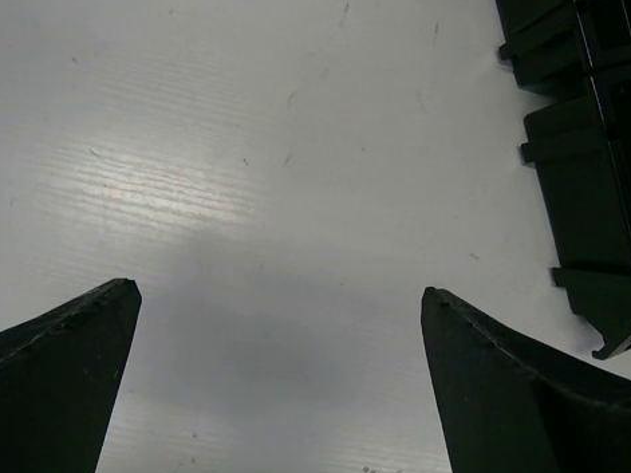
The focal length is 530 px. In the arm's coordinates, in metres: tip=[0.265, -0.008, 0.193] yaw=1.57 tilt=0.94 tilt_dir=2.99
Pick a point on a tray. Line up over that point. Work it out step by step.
Tray: pixel (599, 198)
Where the gripper would land: (229, 274)
Gap right in the image ≈ 0.212 m
Gap up in the image ≈ 0.046 m
Image right, in the arm's axes = (cos(yaw), sin(yaw)) = (cos(1.57), sin(1.57)) = (0.001, 1.000)
Image up, in the arm's axes = (-sin(yaw), cos(yaw)) = (-1.000, 0.001)
Move = gap right × image right + gap up × image up = 0.212 × (0.001, 1.000) + 0.046 × (-1.000, 0.001) = (-0.046, 0.212) m
Goal = tip + move = (0.265, -0.008) + (-0.046, 0.212) = (0.219, 0.204) m
Length of the move = √((-0.046)² + 0.212²) = 0.217 m
Lined up to begin with (within 0.02 m)? 0.217 ≥ 0.02, so no
